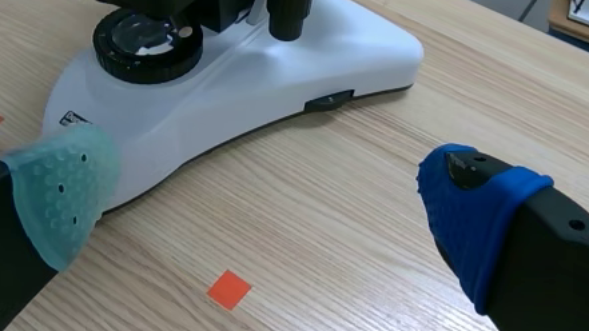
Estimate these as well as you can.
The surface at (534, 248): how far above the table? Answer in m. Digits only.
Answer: 0.217
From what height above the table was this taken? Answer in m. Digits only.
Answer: 0.293
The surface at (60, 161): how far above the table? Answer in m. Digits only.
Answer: 0.199
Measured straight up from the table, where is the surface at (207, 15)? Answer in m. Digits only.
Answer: 0.088
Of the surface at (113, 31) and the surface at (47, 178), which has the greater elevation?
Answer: surface at (47, 178)
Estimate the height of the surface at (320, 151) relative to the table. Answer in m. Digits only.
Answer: 0.000
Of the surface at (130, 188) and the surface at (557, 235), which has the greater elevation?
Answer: surface at (557, 235)
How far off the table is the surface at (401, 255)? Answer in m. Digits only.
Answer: 0.000
